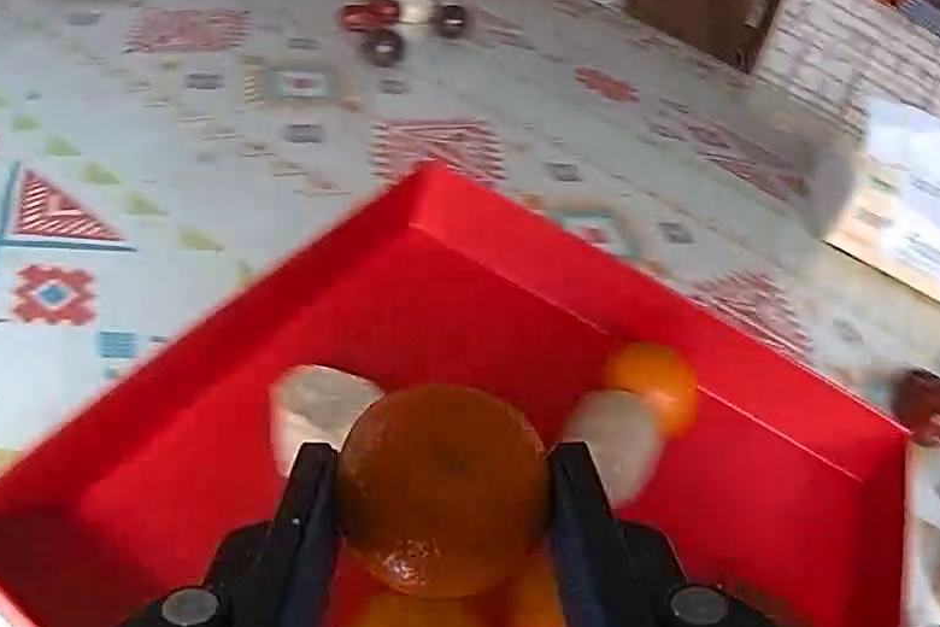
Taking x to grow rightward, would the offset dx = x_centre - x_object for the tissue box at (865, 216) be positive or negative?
Negative.
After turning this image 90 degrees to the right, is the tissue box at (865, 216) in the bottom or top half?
Bottom.
